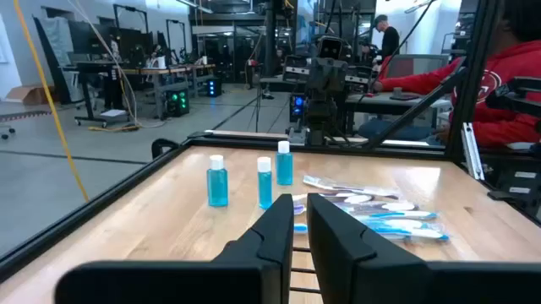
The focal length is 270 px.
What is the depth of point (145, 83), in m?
4.988
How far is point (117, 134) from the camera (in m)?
3.947
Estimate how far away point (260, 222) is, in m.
0.078
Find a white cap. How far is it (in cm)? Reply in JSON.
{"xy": [264, 160], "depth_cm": 45.3}
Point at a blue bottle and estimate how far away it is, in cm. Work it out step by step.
Pixel: (216, 173)
Opposite edges: (217, 155), (217, 206)
Size in the image = 206 - 155 = 51 px
True size ≈ 9.2 cm
Distance from the camera = focal length * true size / size in the image = 270 * 9.2 / 51 = 48.7 cm
